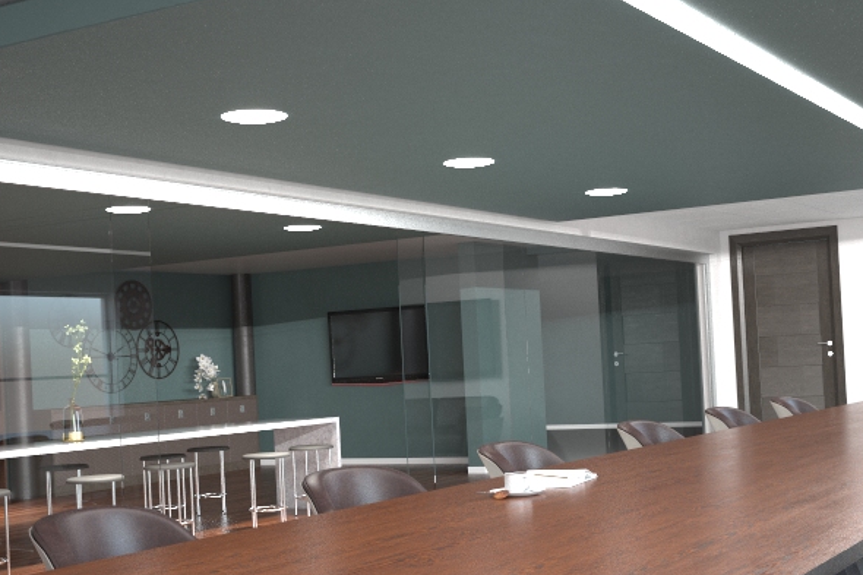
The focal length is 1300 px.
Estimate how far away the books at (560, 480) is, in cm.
365.4
